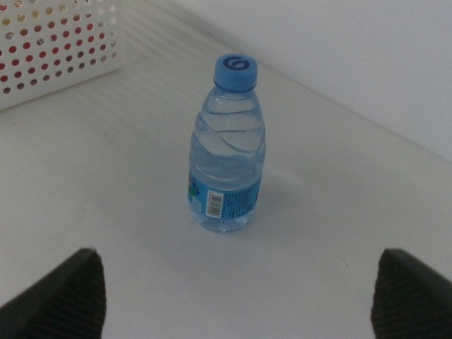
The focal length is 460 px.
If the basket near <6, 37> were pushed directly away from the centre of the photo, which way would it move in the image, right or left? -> Left.
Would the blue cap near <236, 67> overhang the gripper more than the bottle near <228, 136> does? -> No.
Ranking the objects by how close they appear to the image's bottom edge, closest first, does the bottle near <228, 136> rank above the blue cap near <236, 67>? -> Yes.
